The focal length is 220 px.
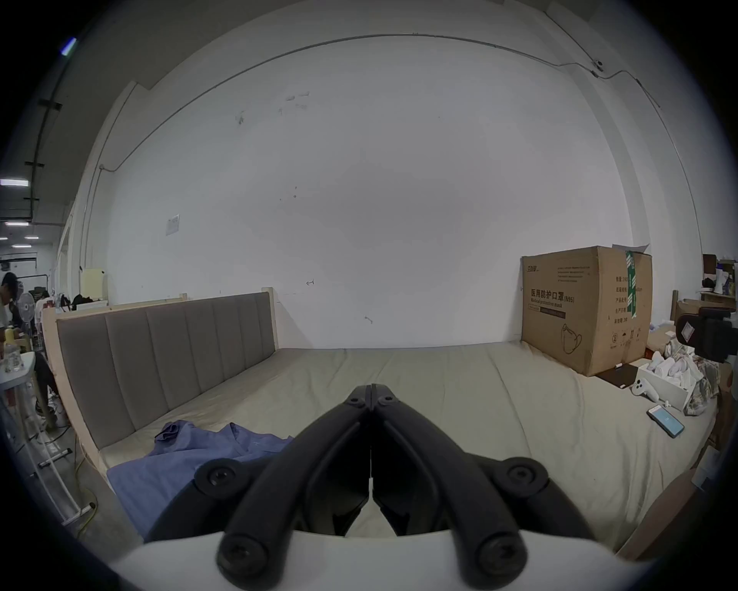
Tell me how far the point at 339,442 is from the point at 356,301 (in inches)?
45.91

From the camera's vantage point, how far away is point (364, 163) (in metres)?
1.162

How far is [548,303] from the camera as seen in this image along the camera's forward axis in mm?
846

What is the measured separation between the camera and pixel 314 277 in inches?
49.13

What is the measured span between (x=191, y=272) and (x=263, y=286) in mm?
742

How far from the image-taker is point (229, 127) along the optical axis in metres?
1.243

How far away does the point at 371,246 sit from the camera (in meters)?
1.198

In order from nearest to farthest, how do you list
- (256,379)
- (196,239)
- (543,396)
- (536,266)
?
(543,396), (256,379), (536,266), (196,239)

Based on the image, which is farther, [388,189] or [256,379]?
[388,189]

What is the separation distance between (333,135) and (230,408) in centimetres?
155.8

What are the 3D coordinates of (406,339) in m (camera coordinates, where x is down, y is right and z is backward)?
(0.242, 0.212, -1.210)

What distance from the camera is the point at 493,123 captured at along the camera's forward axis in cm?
101.6

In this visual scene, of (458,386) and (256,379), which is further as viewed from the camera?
(256,379)

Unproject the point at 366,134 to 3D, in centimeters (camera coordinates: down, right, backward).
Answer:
(-102.8, -2.1, -114.4)

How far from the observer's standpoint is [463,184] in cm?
109.8

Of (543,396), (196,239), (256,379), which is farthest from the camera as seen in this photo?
(196,239)

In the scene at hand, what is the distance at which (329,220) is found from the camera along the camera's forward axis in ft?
3.980

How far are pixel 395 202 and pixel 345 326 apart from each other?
766 millimetres

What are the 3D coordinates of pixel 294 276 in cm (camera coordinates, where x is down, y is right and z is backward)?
(-12.2, -44.9, -126.2)

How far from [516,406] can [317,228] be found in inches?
49.75

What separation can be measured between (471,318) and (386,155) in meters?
1.087

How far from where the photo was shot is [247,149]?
1.234m

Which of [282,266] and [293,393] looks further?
[282,266]
